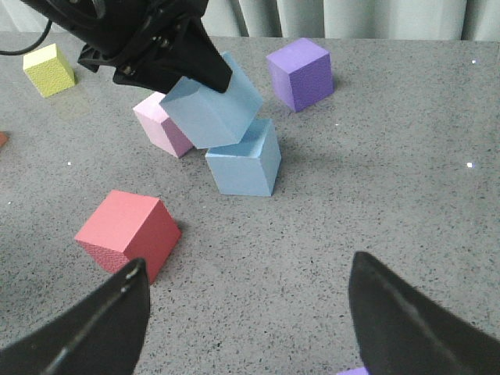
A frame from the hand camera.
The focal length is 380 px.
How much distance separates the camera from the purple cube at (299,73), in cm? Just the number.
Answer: 46.9
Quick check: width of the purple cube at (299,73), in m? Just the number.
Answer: 0.087
